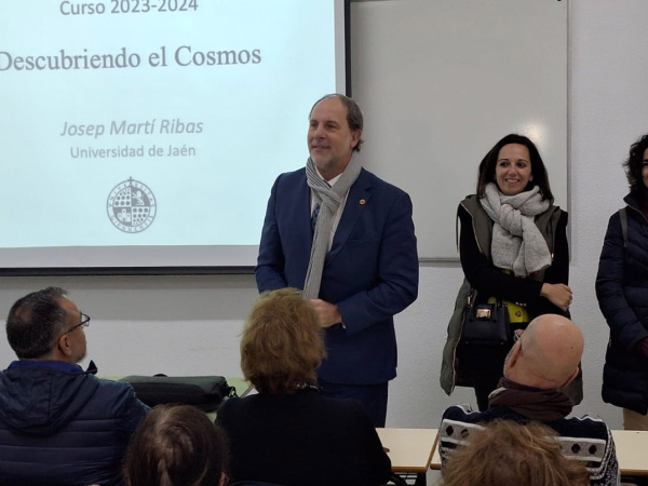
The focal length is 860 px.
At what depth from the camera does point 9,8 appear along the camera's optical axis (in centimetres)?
464

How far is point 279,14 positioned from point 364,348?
2208mm

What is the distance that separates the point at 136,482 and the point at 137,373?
3395mm

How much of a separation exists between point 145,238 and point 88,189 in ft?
1.36

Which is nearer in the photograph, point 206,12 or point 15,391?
point 15,391

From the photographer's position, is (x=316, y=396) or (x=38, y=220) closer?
(x=316, y=396)

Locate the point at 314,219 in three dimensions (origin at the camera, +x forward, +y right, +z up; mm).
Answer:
(2996, -32, 81)

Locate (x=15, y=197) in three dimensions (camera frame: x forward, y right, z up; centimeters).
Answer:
(470, -170, 25)

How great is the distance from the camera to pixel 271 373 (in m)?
2.01

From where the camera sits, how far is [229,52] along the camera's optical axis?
4.50 m

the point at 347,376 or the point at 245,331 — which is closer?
the point at 245,331

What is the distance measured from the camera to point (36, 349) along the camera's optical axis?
2120 millimetres

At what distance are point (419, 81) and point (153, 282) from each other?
1792 mm

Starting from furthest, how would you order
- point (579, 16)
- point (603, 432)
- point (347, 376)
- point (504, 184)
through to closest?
point (579, 16), point (504, 184), point (347, 376), point (603, 432)

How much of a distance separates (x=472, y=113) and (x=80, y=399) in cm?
283

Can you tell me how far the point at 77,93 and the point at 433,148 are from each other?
1940 mm

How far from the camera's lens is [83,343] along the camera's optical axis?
224 cm

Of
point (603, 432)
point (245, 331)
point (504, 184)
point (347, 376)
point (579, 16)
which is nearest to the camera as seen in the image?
point (603, 432)

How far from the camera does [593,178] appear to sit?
4272mm

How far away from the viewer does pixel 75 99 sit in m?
4.62

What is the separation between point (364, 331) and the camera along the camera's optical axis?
2.90m

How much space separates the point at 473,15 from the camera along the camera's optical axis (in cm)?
428

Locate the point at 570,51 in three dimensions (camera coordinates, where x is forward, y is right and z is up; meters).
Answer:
(4.24, 1.21, 0.94)
